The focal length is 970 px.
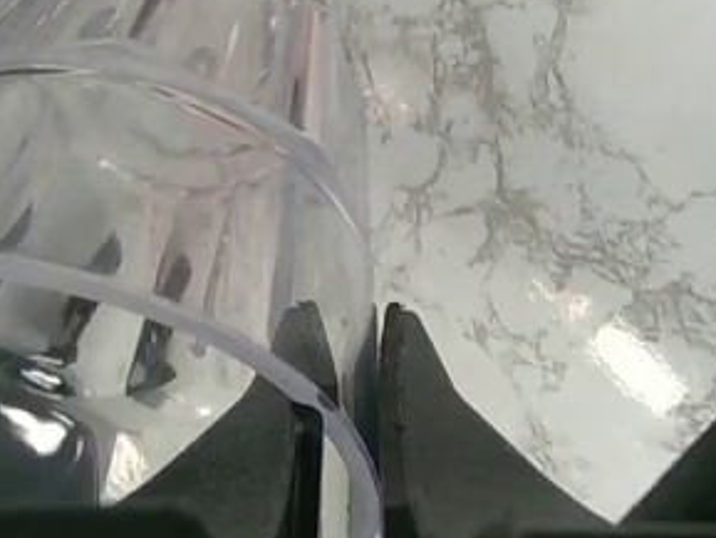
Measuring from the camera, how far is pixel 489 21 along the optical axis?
0.343 meters

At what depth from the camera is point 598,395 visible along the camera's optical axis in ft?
1.203

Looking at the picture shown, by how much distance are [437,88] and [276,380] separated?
0.248 metres

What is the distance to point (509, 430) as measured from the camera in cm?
36.4

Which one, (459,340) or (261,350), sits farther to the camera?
(459,340)

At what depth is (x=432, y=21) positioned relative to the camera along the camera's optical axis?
13.39 inches

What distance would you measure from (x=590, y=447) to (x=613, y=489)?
1.9 centimetres

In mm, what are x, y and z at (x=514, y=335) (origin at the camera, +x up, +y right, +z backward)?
(-24, 57, -359)

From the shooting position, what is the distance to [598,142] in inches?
13.94

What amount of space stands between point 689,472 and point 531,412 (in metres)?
0.070

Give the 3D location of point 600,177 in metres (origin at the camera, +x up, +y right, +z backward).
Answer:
(0.034, 0.089, -0.356)

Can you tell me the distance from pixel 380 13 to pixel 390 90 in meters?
0.027

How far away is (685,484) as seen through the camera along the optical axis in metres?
0.379

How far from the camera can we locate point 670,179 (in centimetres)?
36.0

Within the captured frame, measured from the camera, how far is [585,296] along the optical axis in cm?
36.1
